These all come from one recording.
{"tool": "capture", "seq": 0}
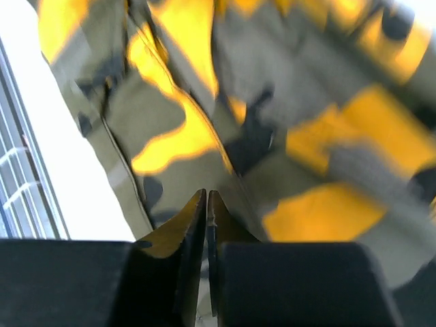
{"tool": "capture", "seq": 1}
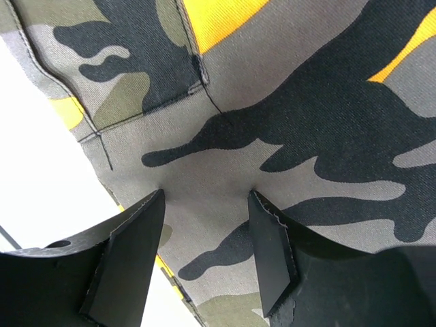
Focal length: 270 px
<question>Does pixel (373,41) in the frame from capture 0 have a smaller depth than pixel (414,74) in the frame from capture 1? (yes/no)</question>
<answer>No.</answer>
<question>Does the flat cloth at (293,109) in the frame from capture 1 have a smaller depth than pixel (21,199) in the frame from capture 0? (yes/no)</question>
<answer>Yes.</answer>
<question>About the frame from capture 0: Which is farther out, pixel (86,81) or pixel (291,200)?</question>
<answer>Pixel (86,81).</answer>
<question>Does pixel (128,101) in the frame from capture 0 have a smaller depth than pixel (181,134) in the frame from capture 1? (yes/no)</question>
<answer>No.</answer>
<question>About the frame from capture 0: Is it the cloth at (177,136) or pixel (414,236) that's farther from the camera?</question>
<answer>The cloth at (177,136).</answer>
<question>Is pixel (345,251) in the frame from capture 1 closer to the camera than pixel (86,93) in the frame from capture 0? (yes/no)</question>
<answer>Yes.</answer>
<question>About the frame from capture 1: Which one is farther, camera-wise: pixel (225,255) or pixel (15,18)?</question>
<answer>Pixel (225,255).</answer>
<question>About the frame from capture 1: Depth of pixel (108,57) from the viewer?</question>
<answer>12.2 cm.</answer>
